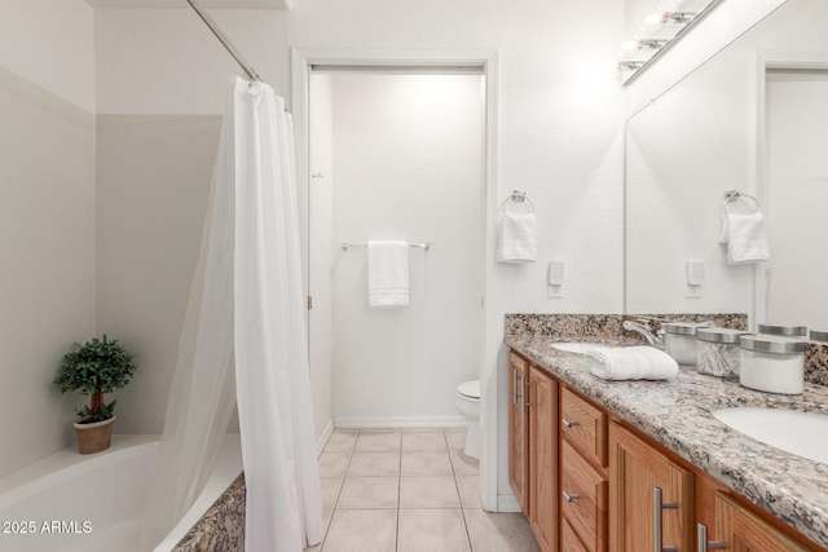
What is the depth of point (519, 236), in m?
1.777
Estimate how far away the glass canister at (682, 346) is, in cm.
130.4
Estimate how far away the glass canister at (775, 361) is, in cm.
90.6
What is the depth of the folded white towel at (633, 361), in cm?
102.0
